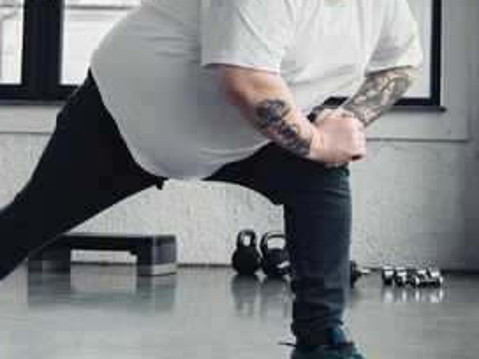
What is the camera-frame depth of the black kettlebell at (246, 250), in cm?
467.2
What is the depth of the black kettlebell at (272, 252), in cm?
453.9
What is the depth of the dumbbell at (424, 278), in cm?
433.6
